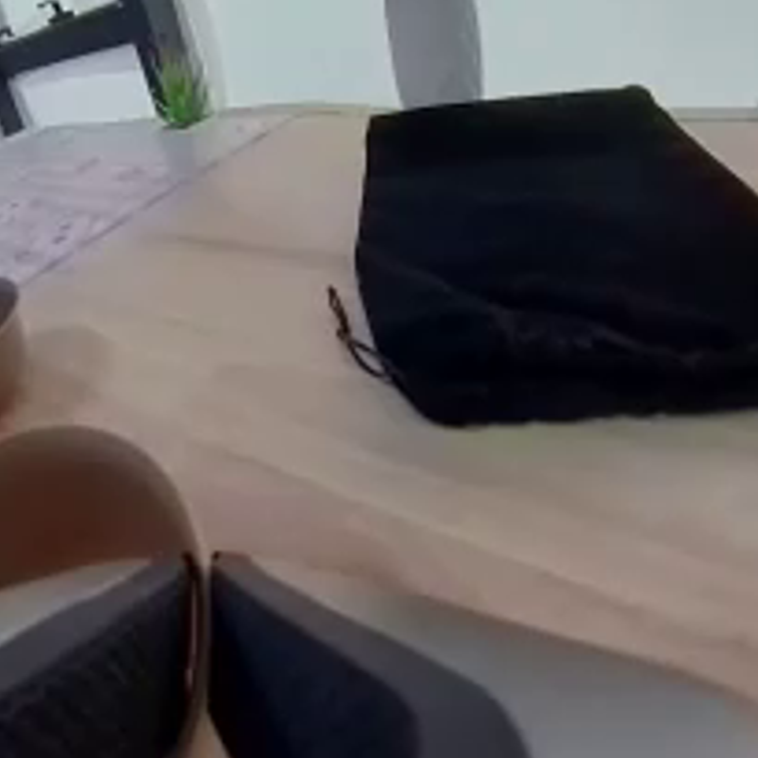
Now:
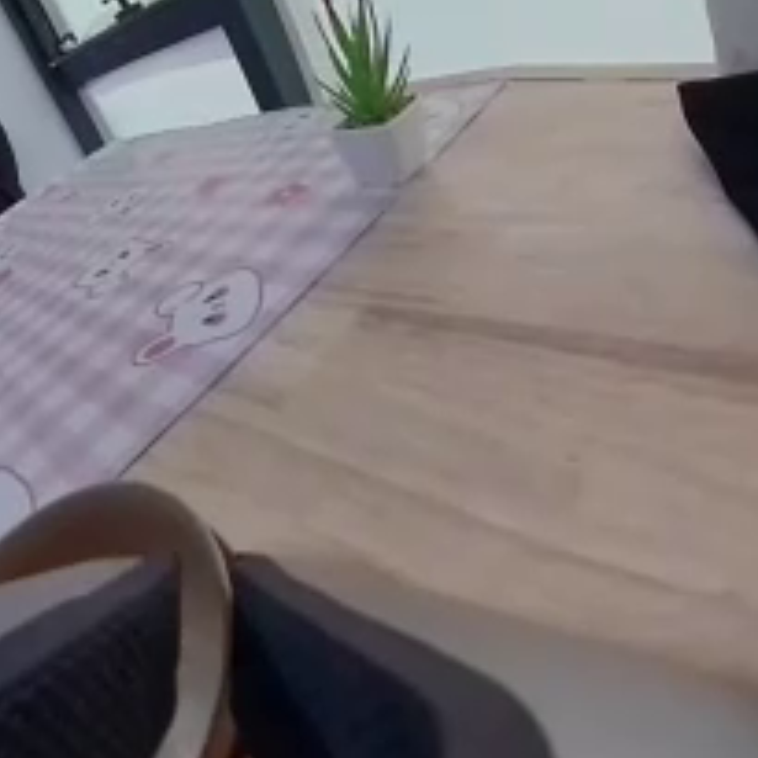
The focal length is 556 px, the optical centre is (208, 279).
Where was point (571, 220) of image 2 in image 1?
[274, 191]
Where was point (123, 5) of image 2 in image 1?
[57, 11]
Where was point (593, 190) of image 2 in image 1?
[298, 177]
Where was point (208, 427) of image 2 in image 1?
[37, 287]
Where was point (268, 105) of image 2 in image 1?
[165, 114]
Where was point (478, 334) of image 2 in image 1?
[191, 243]
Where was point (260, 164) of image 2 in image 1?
[121, 152]
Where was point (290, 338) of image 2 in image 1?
[96, 247]
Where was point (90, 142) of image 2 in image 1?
[11, 127]
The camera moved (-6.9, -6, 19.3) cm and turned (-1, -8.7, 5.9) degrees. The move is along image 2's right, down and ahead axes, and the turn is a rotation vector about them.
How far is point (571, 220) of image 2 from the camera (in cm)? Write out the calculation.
Match in image 1: (274, 191)
Lens distortion: too large to triangulate
Estimated depth ≈ 25.5 cm
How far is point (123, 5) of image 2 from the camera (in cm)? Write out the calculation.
Match in image 1: (57, 11)
Lens distortion: too large to triangulate
Estimated depth ≈ 138.2 cm
